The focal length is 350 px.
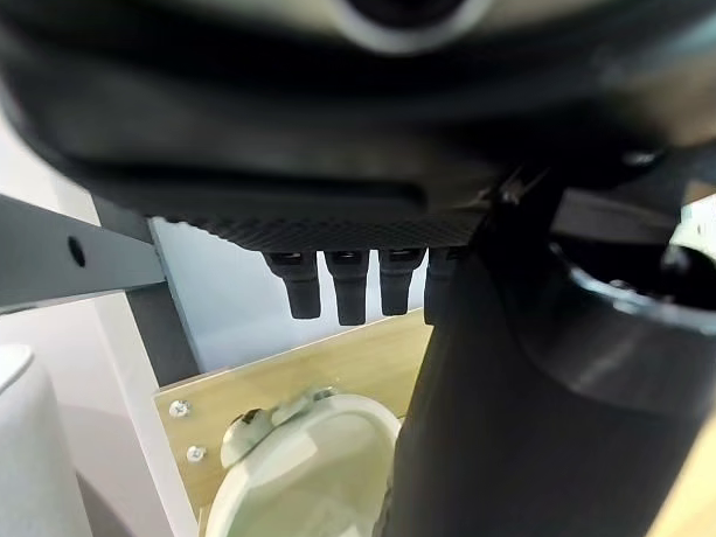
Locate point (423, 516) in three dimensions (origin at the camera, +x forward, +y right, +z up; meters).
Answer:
(0.077, 0.015, -0.056)

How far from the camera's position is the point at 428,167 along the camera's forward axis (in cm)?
5.5

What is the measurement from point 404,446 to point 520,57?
0.08 m

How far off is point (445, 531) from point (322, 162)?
0.08 m

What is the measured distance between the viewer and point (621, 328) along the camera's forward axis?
4.8 centimetres

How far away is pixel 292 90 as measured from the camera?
0.05 metres

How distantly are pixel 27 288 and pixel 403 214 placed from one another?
0.10 meters

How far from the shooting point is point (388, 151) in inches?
2.10

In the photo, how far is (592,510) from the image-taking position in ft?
0.19

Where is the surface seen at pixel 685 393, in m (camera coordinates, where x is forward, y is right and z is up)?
(0.050, 0.049, -0.019)

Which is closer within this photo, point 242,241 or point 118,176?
point 118,176

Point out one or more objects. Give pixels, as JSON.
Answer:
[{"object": "slipper", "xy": [298, 479]}]

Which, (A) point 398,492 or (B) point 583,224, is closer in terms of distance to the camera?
(B) point 583,224

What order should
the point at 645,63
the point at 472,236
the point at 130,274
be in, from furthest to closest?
the point at 130,274, the point at 472,236, the point at 645,63

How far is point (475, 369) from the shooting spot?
63mm

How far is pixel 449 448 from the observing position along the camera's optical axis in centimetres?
6.9

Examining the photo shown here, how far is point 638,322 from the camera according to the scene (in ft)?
0.15

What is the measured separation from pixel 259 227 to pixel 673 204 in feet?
0.24
